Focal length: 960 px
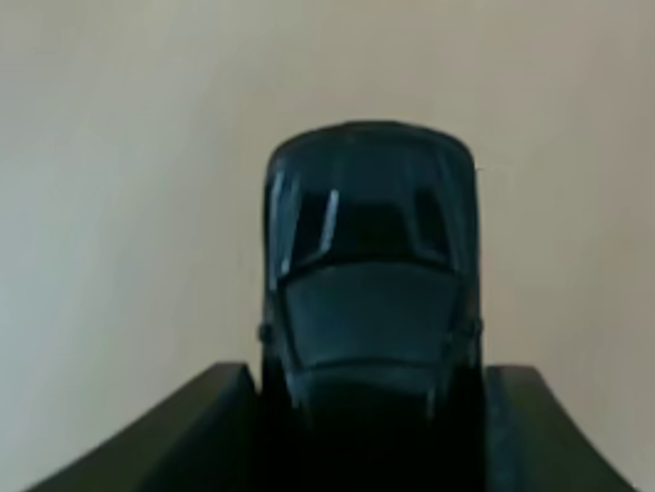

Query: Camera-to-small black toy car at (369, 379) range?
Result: 108 millimeters
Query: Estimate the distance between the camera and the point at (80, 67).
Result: 230 millimeters
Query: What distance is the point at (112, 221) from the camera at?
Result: 224 millimeters
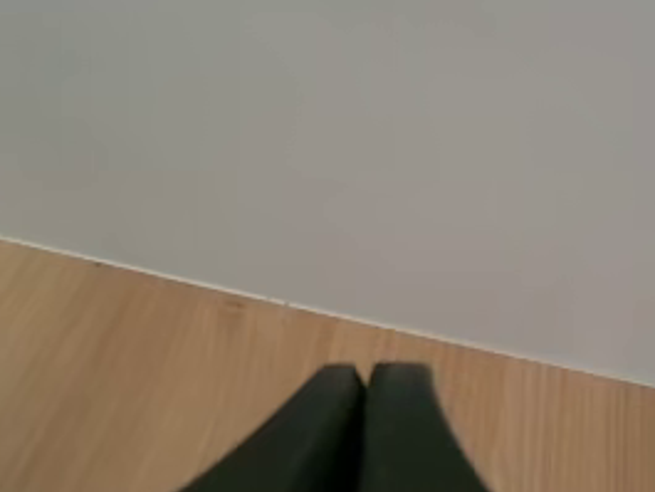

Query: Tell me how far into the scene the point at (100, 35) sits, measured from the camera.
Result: 378 millimeters
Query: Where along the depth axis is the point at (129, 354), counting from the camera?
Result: 451 millimeters
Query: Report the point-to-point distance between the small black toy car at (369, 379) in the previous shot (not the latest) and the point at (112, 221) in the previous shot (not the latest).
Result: 128 millimeters
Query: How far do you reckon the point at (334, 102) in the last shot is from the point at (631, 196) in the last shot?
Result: 122 millimeters
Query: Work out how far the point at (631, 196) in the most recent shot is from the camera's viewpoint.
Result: 365 millimeters
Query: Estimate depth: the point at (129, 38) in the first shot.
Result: 230 millimeters
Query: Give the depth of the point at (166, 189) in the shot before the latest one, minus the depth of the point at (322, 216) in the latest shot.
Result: -196 millimeters
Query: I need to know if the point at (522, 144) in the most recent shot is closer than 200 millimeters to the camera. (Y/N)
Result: N
